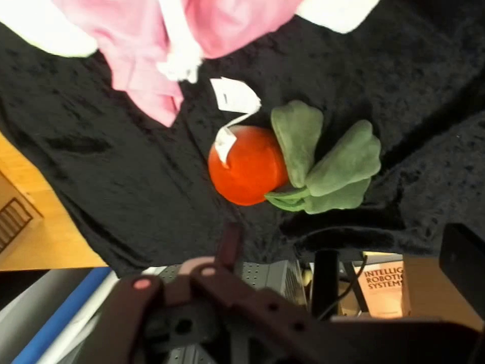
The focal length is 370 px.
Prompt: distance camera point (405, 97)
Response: 31.8 cm

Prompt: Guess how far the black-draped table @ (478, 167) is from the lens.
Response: 34.2 cm

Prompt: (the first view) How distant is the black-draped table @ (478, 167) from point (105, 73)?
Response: 37.1 cm

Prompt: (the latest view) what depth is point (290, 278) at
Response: 132.5 cm

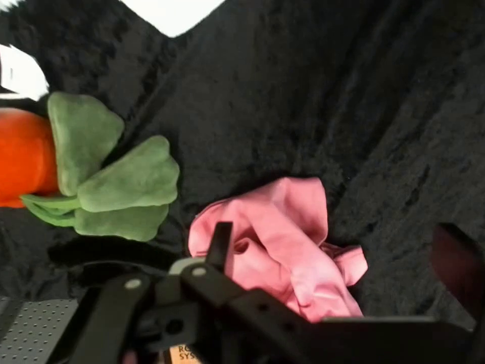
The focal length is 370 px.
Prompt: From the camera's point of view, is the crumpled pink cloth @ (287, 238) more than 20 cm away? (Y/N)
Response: Y

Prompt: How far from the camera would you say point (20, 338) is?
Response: 103.8 cm

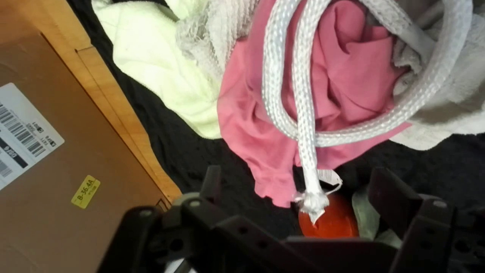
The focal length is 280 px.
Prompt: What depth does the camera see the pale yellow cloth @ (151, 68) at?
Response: 33.7 cm

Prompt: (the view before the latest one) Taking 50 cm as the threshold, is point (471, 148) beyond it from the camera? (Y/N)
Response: N

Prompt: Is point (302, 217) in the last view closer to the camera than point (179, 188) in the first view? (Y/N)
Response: Y

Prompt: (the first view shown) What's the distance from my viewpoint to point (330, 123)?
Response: 34.9 cm

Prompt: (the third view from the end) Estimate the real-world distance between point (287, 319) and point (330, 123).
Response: 28.7 cm

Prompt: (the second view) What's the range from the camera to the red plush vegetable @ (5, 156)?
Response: 26.1 cm

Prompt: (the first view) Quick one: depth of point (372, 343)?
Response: 8.5 cm

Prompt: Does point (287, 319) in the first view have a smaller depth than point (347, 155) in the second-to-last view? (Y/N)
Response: Y

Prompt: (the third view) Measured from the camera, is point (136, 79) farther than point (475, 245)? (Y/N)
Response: Y

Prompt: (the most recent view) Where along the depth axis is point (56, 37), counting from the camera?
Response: 41.2 cm

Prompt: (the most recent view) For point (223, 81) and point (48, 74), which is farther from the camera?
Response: Point (48, 74)

